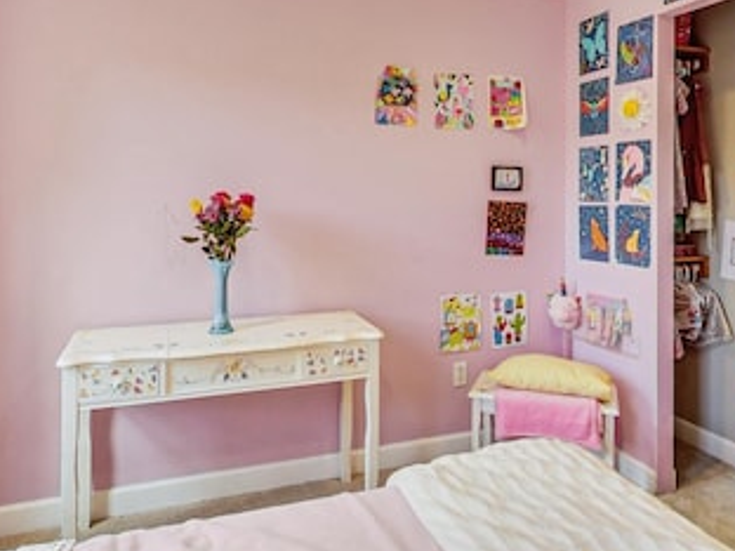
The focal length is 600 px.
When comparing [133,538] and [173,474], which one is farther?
[173,474]

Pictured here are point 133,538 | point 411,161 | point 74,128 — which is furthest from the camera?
point 411,161

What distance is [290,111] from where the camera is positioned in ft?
8.18

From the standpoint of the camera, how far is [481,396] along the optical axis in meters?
2.68

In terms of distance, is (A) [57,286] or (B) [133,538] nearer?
(B) [133,538]

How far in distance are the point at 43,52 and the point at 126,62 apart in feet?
0.94

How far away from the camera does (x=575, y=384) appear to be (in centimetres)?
260

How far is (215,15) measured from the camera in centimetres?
235

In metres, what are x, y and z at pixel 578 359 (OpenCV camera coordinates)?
(1.08, 0.40, 3.06)

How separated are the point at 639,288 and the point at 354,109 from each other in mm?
1484

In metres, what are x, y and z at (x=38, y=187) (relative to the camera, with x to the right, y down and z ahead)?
(-1.23, -0.35, 2.28)

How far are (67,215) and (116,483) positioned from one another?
1.07 m

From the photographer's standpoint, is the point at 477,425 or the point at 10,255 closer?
the point at 10,255

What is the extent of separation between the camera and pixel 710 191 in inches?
110

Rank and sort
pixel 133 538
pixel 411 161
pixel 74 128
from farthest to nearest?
pixel 411 161
pixel 74 128
pixel 133 538

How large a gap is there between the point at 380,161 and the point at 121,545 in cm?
177

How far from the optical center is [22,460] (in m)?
2.44

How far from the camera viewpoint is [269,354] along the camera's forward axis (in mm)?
2244

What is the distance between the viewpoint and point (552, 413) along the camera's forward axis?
8.44 feet

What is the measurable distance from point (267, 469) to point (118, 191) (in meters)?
1.32

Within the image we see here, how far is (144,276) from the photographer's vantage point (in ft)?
8.00

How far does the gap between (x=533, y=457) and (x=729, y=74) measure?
84.8 inches

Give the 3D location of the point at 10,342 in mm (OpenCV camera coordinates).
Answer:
(-1318, 226, 2343)
